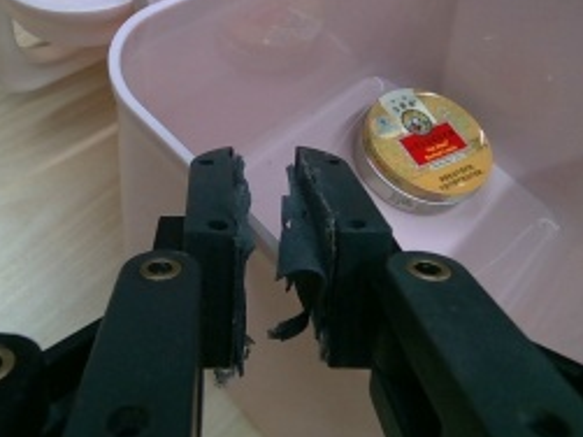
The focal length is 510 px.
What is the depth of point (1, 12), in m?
0.206
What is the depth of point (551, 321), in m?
0.246
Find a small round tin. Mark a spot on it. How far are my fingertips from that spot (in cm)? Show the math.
Where the fingertips would meet: pixel (265, 200), depth ≈ 11.4 cm
Small round tin: pixel (423, 145), depth ≈ 26.4 cm
Ahead = object depth − fingertip depth = 26.4 − 11.4 = 15.0 cm
Right of the fingertips ≈ 9.6 cm
Down from the fingertips ≈ -1.9 cm
Straight-line distance = √(ahead² + right² + down²) = √(15.0² + 9.6² + (-1.9)²) = 17.9 cm
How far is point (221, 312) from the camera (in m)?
0.079
